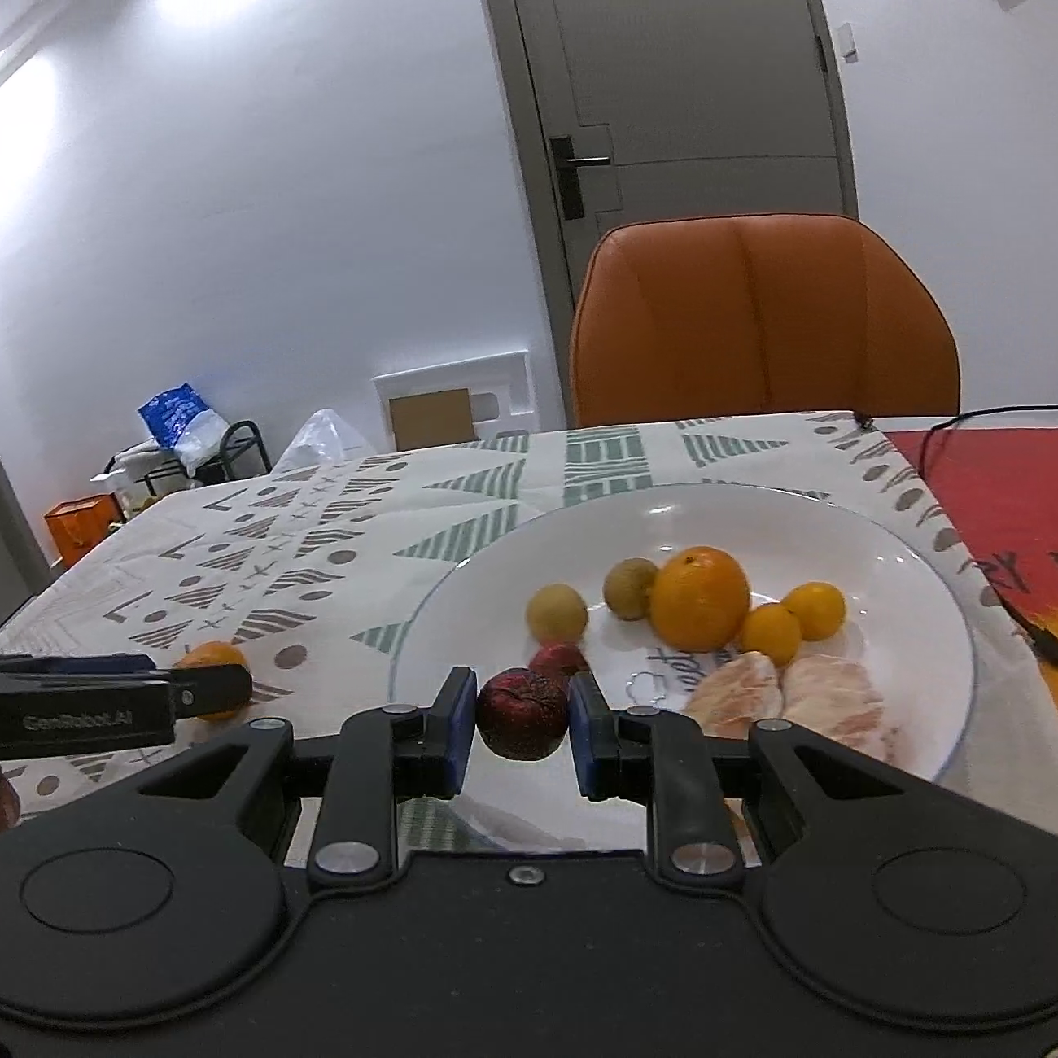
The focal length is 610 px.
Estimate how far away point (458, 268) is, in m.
1.542
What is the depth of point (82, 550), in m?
2.074
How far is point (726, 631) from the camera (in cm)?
22.2
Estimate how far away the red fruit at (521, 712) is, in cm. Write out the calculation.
True size ≈ 1.9 cm
Endpoints: (521, 668), (521, 759)
Size in the image = 759 - 668 = 91 px
Distance = focal length × true size / size in the image = 610 × 1.9 / 91 = 12.7 cm
